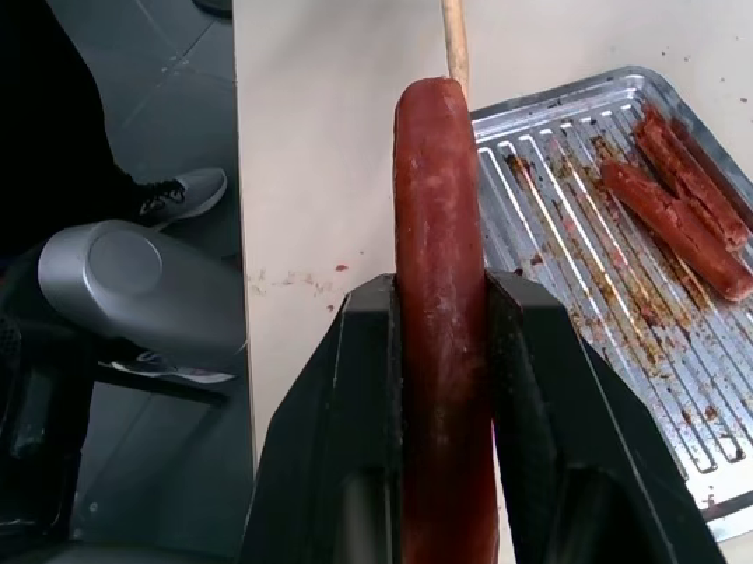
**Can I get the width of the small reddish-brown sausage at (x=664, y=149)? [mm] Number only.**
18

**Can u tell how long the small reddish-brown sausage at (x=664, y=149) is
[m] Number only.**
0.083

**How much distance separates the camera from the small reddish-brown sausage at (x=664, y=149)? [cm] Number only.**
27.8

